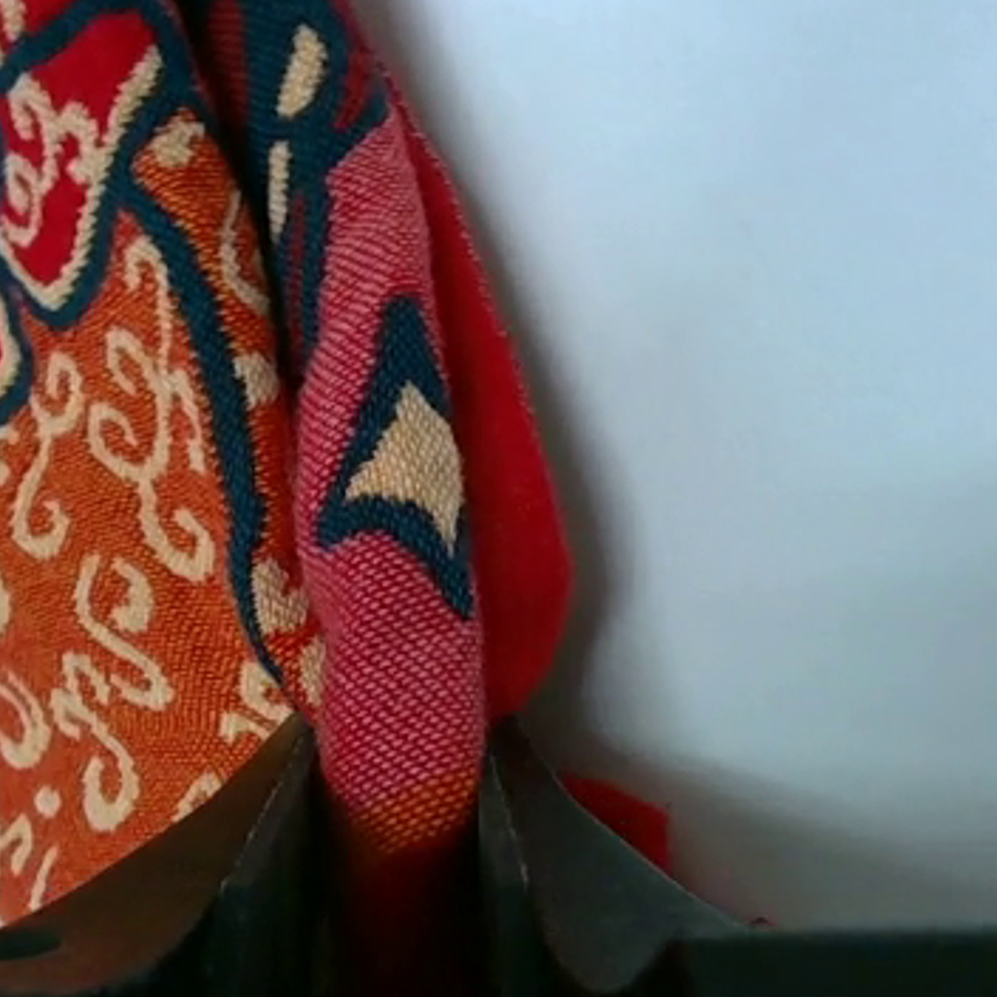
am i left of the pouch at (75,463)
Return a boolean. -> False
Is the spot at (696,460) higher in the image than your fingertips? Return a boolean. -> True
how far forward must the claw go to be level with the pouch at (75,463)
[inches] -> About 1.2 in
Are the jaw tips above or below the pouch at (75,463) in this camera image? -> Below
